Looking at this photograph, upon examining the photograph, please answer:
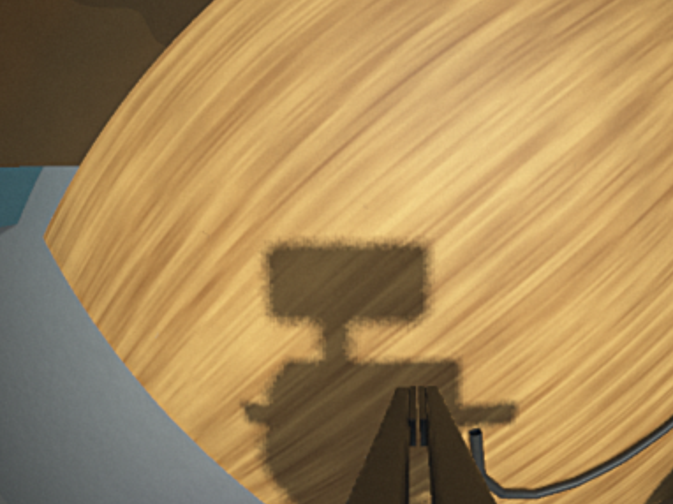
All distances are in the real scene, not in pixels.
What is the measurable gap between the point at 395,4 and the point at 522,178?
9.2cm

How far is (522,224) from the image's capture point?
5.47 inches

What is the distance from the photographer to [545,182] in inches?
5.28

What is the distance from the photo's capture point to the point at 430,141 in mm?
141

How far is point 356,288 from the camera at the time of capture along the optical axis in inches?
6.16

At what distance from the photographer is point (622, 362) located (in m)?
0.14

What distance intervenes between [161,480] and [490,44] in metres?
1.91

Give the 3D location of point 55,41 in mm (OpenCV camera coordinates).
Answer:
(-176, -121, 160)

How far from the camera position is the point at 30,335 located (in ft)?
4.68

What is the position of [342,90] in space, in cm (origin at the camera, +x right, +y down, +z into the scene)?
(0.0, -6.5, 14.4)

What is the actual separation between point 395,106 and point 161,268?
0.431ft

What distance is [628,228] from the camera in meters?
0.13

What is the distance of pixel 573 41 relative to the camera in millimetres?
121

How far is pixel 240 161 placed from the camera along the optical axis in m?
0.16

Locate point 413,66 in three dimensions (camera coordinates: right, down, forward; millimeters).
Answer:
(28, -75, 137)
